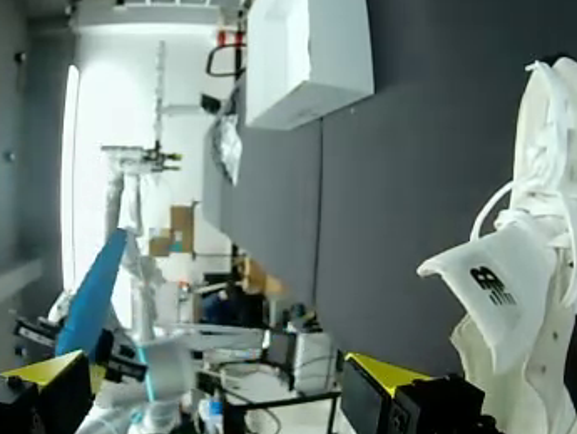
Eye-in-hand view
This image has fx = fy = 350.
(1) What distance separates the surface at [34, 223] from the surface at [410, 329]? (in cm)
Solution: 499 centimetres
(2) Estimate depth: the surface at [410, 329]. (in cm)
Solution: 39 centimetres
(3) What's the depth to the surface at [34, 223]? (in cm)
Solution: 390 centimetres
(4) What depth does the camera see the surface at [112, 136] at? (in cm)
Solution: 433 centimetres
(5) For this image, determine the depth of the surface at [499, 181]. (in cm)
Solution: 28 centimetres
